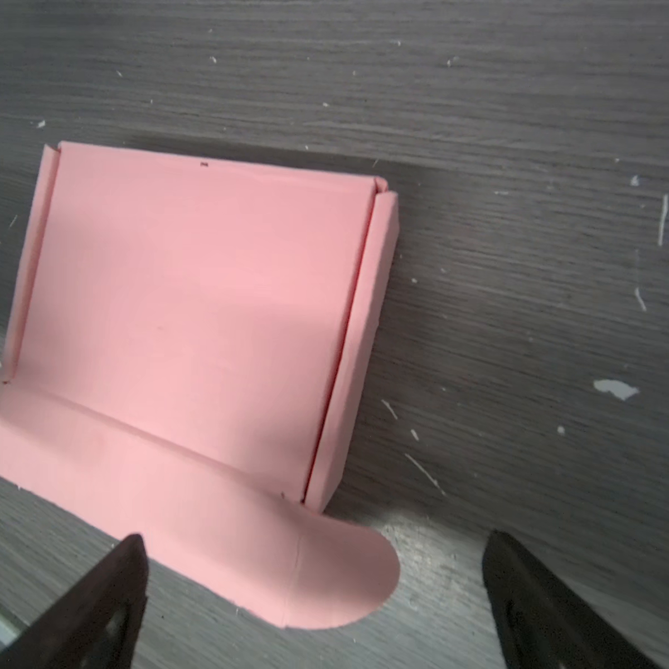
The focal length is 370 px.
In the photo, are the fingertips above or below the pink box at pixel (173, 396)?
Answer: below
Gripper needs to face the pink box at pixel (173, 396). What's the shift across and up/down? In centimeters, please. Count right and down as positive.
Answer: (-5.5, -0.9)
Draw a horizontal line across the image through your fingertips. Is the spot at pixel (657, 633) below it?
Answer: yes
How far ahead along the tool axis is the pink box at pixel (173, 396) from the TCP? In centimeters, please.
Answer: 5.0
